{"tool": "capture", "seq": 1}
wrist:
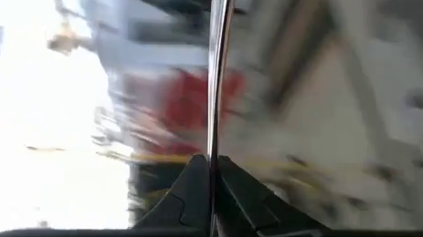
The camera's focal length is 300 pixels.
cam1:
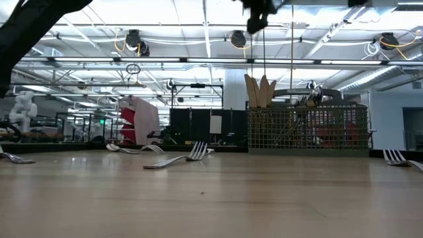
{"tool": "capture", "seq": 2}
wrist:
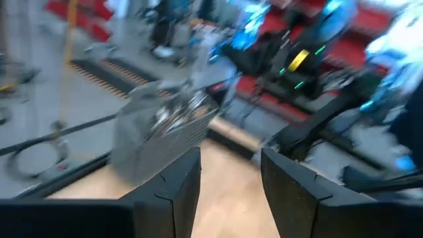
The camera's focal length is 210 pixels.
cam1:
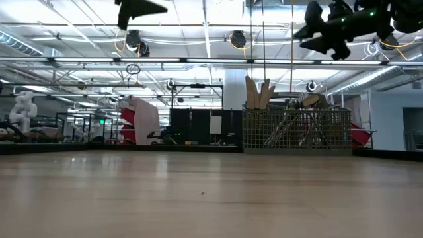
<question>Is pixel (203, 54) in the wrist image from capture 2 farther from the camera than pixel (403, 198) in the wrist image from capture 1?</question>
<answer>Yes</answer>
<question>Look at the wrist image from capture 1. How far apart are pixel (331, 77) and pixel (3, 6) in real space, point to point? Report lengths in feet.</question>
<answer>Approx. 10 ft</answer>
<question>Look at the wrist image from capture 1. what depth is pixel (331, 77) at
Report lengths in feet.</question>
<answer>Approx. 7 ft</answer>
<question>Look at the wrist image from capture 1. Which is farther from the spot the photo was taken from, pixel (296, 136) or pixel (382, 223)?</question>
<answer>Pixel (296, 136)</answer>
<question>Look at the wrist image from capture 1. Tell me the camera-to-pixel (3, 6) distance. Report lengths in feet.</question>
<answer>Approx. 9 ft</answer>
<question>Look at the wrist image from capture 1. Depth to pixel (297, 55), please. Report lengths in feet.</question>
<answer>Approx. 9 ft</answer>
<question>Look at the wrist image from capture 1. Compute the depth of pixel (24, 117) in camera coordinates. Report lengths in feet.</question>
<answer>Approx. 9 ft</answer>
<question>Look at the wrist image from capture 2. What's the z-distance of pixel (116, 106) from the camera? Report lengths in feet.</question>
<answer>Approx. 8 ft</answer>
